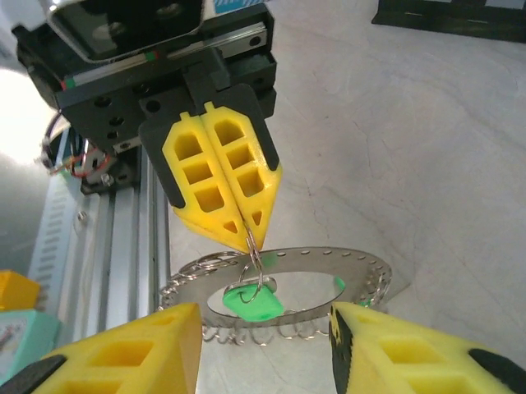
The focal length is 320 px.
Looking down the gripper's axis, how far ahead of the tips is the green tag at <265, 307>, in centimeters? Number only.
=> 4.3
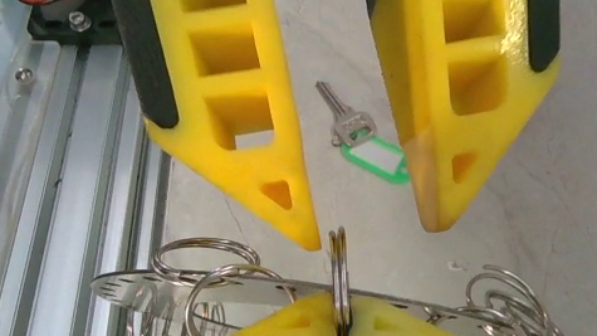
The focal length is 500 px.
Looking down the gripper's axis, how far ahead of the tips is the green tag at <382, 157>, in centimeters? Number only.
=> 20.1
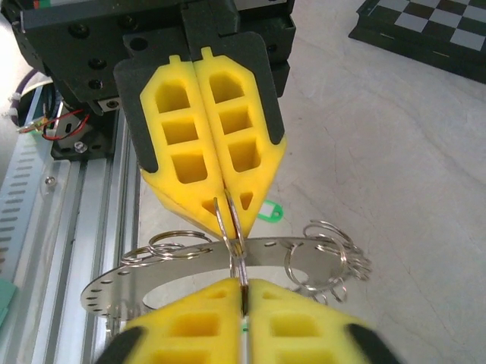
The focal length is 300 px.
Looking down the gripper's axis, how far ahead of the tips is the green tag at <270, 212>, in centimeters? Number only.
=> 19.8
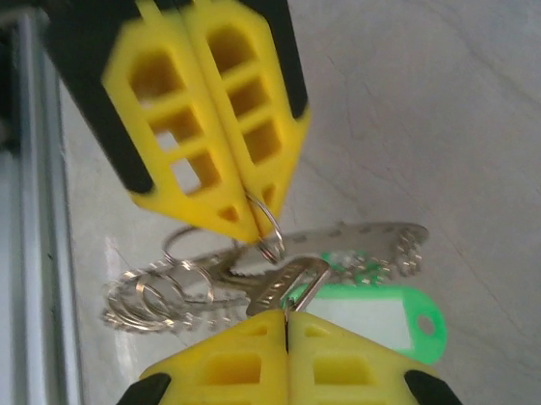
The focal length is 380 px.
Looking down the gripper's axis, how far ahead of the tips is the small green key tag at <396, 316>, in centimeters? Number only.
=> 1.0
